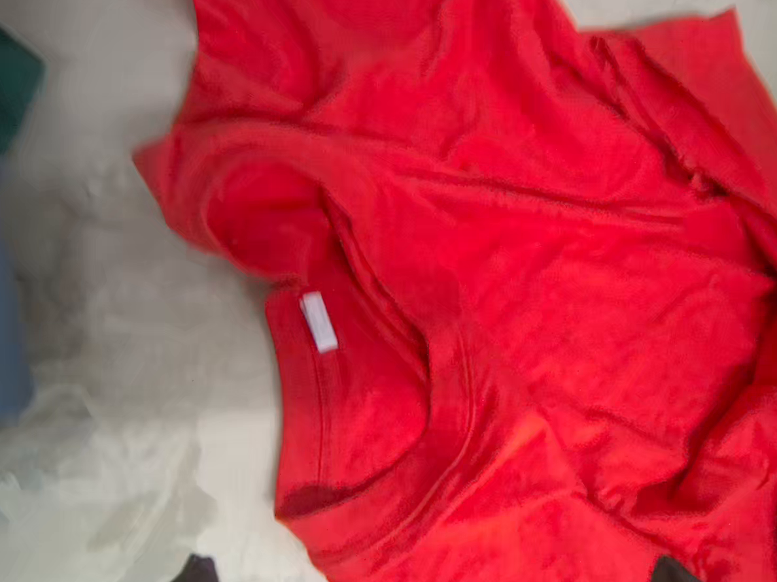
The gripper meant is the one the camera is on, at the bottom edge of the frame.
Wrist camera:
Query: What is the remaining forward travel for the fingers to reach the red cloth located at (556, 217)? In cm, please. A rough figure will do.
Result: Something like 21 cm.
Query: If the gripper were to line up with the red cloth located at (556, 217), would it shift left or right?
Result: That's right.
